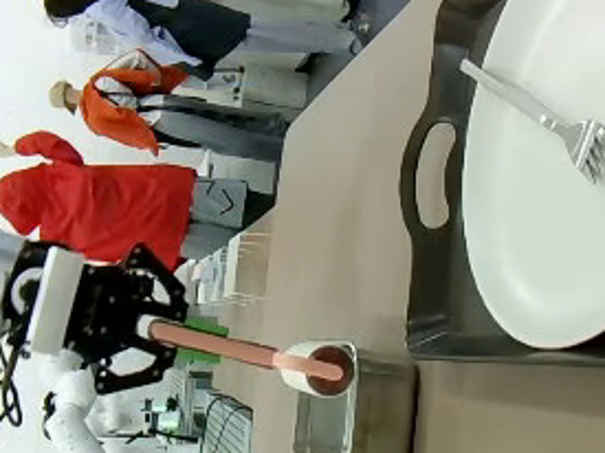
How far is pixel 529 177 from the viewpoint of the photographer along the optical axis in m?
0.477

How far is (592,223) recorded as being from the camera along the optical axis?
0.400m

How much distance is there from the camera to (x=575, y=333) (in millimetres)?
376

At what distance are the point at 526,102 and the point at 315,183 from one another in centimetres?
59.5

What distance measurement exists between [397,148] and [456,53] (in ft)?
0.567

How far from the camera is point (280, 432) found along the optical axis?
1055 millimetres

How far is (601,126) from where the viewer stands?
1.329 ft

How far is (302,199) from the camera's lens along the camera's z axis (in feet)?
3.663

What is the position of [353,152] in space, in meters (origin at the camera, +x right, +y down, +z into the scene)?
(0.056, -0.084, 0.907)

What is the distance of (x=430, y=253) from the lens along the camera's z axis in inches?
23.49

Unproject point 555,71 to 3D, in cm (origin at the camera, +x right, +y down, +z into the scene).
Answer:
(15.0, -9.7, 46.3)

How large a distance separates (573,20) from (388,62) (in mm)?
397

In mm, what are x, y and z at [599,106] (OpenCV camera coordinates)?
(159, -68, 413)

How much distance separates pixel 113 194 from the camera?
3.382 meters

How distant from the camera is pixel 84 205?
3.357 meters

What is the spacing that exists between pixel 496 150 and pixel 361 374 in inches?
7.92

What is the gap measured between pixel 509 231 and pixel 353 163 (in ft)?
1.401

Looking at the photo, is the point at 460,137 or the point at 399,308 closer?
the point at 460,137

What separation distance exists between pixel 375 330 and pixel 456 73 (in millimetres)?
268
